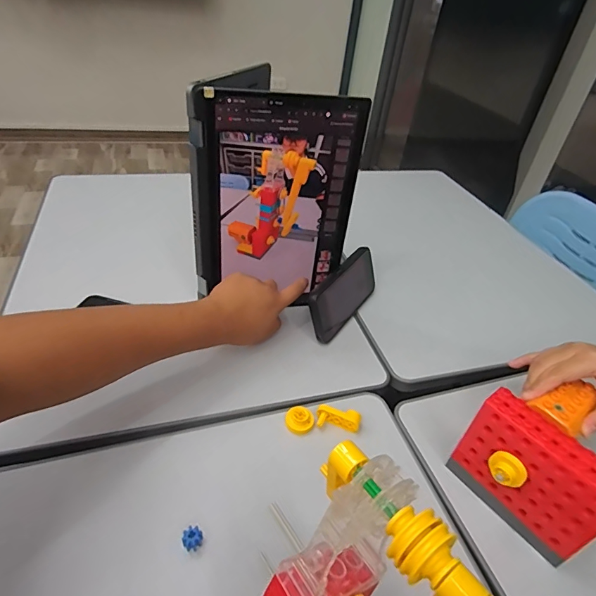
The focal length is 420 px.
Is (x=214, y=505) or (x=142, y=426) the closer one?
(x=214, y=505)

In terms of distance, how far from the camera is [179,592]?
1.153ft

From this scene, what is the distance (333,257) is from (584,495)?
1.297 feet

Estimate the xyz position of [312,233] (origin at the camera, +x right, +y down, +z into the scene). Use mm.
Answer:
(20, -90, 579)

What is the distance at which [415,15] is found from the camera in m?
2.32

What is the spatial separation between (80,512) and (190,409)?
0.463 ft

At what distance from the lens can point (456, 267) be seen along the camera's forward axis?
925 mm

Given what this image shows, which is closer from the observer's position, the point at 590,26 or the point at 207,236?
the point at 207,236

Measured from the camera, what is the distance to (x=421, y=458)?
483mm

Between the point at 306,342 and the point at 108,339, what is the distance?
277mm

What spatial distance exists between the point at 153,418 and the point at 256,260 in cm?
24.1

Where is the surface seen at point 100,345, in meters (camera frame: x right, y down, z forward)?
(-0.184, 0.044, 0.391)

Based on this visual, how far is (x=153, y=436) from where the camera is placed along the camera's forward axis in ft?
1.50

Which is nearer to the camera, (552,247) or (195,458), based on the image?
(195,458)

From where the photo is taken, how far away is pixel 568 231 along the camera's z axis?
1.01m

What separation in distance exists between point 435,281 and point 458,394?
1.102 ft

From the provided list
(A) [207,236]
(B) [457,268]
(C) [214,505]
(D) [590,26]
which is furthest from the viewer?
(D) [590,26]

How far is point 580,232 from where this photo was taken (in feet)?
3.23

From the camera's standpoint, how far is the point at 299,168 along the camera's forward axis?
0.51m

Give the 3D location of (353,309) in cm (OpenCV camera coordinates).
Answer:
(8.6, 1.8, 64.6)

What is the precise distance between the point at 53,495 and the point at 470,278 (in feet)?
2.72

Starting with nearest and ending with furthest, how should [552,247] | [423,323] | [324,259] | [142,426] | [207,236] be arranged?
1. [142,426]
2. [207,236]
3. [324,259]
4. [423,323]
5. [552,247]

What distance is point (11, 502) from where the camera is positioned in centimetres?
39.3
